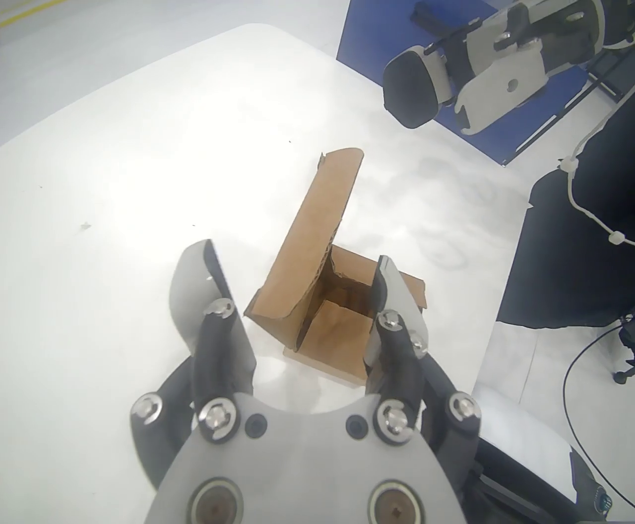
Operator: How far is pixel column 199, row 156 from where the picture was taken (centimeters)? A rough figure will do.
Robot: 29 centimeters.
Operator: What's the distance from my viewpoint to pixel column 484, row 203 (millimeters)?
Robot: 343 millimeters.
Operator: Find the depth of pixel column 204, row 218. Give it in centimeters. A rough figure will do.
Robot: 26 centimeters.
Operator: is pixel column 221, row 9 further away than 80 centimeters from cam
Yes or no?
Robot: Yes.
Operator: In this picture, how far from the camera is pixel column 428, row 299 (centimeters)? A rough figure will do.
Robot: 27 centimeters.
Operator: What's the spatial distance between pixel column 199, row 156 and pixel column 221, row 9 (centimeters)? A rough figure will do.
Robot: 234 centimeters.
